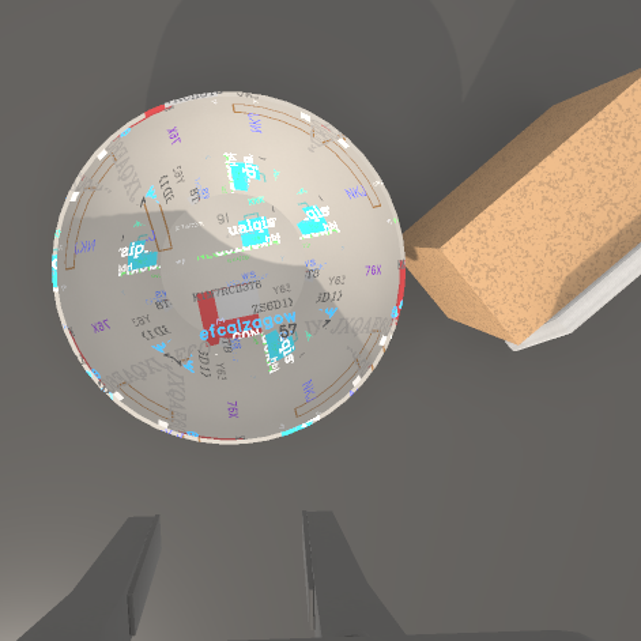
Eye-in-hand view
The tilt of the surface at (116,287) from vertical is 36°.
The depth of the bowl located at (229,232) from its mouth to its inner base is 4.2 centimetres.
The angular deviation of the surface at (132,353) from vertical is 32°.
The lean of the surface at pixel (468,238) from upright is 90°.
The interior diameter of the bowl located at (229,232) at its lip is 9.9 centimetres.
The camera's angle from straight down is 9°.
